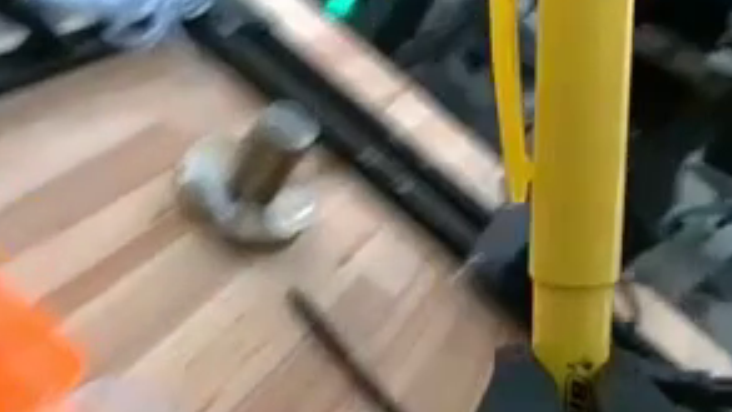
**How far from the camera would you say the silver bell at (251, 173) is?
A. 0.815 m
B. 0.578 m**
B

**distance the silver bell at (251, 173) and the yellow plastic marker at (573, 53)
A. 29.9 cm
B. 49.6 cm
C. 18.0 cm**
B

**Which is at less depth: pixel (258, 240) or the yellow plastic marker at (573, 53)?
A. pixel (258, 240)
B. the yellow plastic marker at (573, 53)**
B

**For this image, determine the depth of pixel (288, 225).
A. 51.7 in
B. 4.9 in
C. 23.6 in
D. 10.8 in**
C

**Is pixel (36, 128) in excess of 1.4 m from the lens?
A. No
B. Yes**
A

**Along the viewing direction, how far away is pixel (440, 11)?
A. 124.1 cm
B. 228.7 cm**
B

